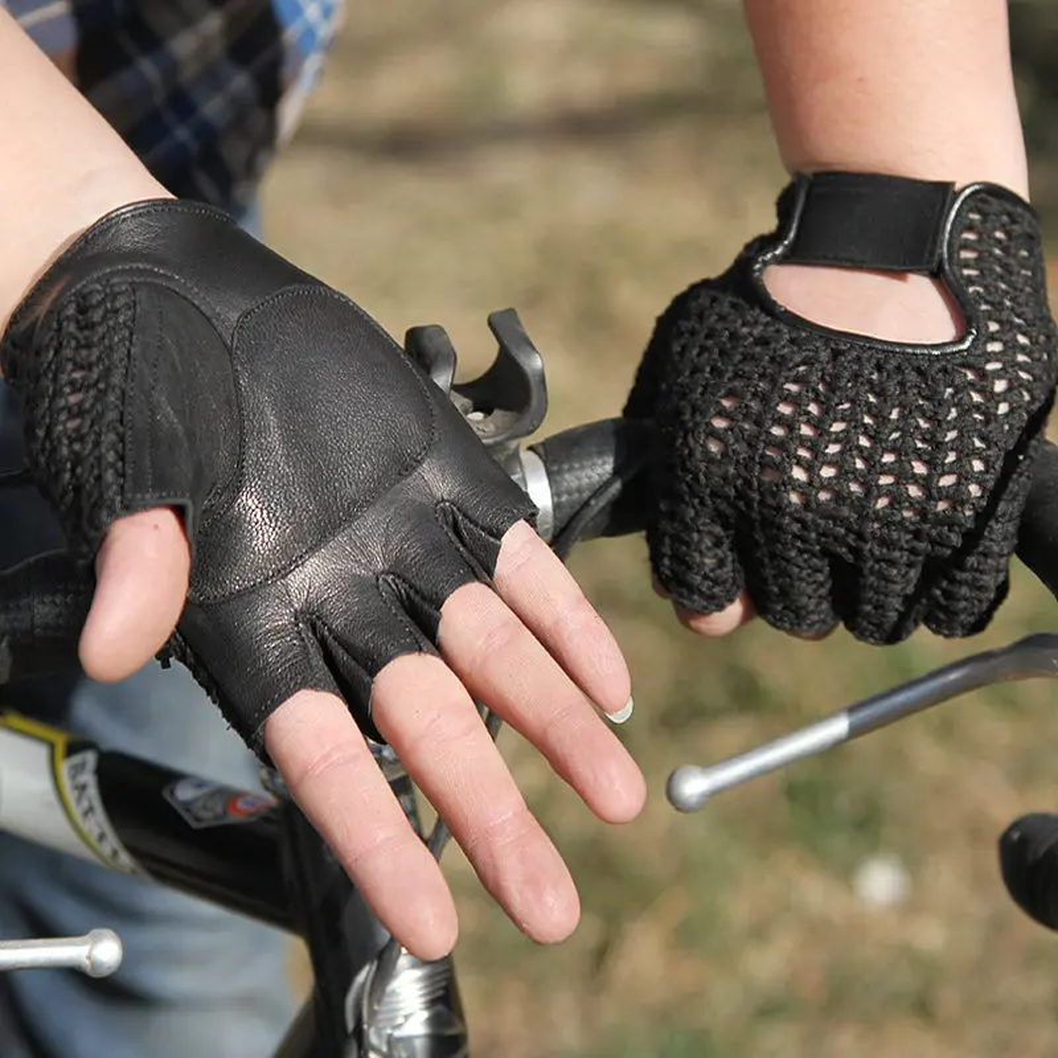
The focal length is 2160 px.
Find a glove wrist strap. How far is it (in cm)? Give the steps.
Location: (868, 222)
Endpoints: (794, 220), (1024, 204)
Apparent size = sqrt((1024 - 794)**2 + (220 - 204)**2) = 231 px
Actual size ~ 6.4 cm
Distance from the camera = focal length * actual size / apparent size = 2160 * 6.4 / 231 = 59.8 cm
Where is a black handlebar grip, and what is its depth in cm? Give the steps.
Location: (599, 476)
Endpoints: (589, 538), (607, 419)
Apparent size = sqrt((607 - 589)**2 + (538 - 419)**2) = 120 px
Actual size ~ 3.3 cm
Distance from the camera = focal length * actual size / apparent size = 2160 * 3.3 / 120 = 59.4 cm
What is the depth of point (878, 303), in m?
0.602
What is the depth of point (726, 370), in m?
0.581
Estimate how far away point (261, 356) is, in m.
0.547
